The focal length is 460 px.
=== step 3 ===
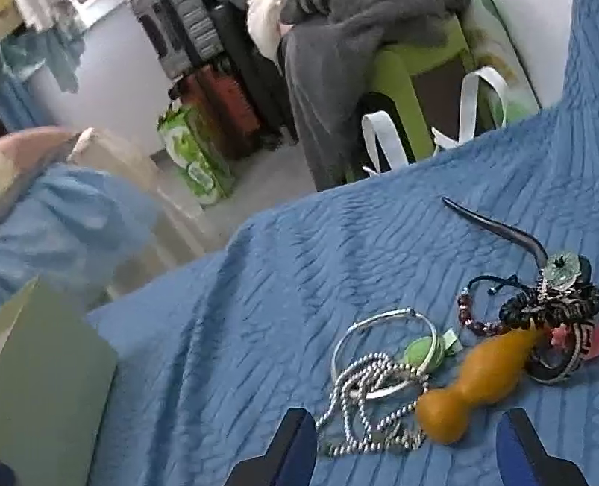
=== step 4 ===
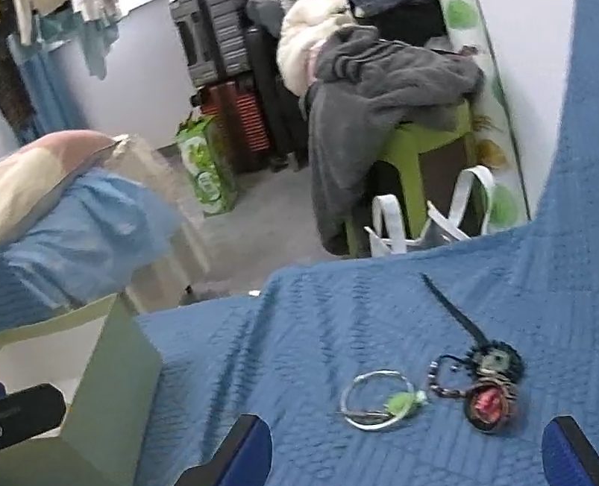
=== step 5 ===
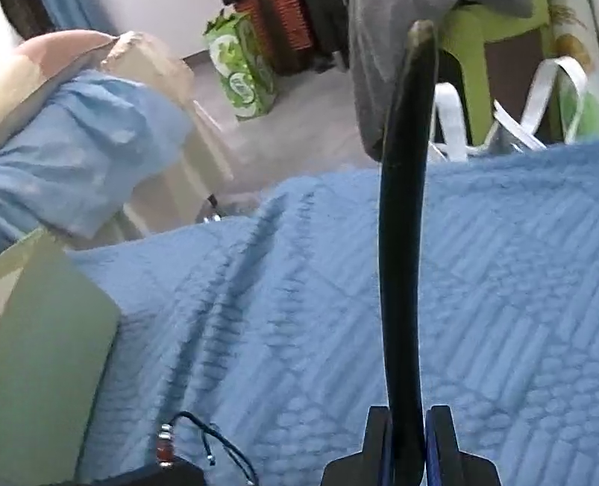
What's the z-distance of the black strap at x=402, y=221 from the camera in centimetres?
~8.2 cm
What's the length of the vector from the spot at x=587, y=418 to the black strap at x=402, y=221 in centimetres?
~19.3 cm
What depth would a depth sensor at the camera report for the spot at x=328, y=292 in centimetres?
~31.0 cm
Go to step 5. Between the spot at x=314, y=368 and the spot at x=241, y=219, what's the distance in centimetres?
~17.6 cm
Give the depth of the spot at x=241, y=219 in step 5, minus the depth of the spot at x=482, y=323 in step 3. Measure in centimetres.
16.1 cm
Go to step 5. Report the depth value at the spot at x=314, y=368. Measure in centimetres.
~27.1 cm
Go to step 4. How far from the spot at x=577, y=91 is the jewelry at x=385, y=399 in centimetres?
~35.2 cm
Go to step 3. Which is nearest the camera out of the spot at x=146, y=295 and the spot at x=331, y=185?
The spot at x=146, y=295
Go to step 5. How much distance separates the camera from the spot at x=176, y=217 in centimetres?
~93.7 cm
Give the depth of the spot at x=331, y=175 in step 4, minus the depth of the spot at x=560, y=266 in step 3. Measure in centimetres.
78.1 cm
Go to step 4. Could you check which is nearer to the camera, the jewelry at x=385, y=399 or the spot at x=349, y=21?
The jewelry at x=385, y=399
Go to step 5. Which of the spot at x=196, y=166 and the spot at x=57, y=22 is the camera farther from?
The spot at x=57, y=22
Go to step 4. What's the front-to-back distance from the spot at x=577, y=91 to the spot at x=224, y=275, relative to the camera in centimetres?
~103.0 cm
